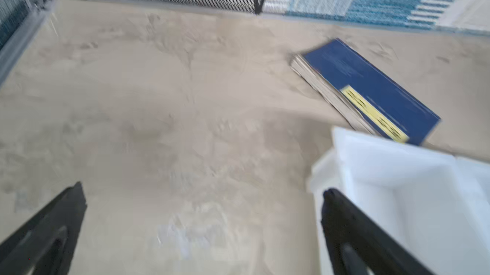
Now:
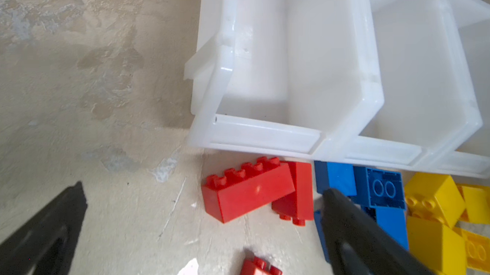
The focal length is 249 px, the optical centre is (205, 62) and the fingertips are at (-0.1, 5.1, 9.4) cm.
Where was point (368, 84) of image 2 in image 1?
out of view
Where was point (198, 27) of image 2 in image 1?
[317, 237]
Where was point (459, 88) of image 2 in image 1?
out of view
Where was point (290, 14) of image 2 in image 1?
[408, 219]
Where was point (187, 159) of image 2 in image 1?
out of view
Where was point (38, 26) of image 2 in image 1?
[193, 243]
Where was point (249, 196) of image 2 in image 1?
out of view
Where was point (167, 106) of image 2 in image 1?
out of view
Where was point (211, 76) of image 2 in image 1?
out of view
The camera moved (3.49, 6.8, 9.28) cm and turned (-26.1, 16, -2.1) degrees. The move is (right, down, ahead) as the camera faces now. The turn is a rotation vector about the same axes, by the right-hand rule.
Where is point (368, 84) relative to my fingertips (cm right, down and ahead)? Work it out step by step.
In image 1: out of view, so can't triangulate
Depth by eye ≈ 18.0 cm
Right of the camera = (x - centre x) · depth / focal length = (368 - 205) · 18.0 / 249 = 11.8 cm
Down from the camera = (y - centre y) · depth / focal length = (84 - 62) · 18.0 / 249 = 1.6 cm
From the fingertips = (right, down, depth) - fingertips = (11.8, 1.6, 18.0) - (-0.1, 5.1, 9.4) = (11.9, -3.5, 8.6) cm
Would the fingertips close on that exact spot? no
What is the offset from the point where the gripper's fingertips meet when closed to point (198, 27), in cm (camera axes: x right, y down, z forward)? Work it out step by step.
In image 1: (317, 237)
Lens distortion: small, but non-square pixels can throw off triangulation
Depth by eye ≈ 23.2 cm
Right of the camera ≈ -0.6 cm
Down from the camera ≈ -3.1 cm
From the fingertips = (right, down, depth) - fingertips = (-0.6, -3.1, 23.2) - (-0.1, 5.1, 9.4) = (-0.5, -8.2, 13.8) cm
Would the fingertips close on that exact spot? no
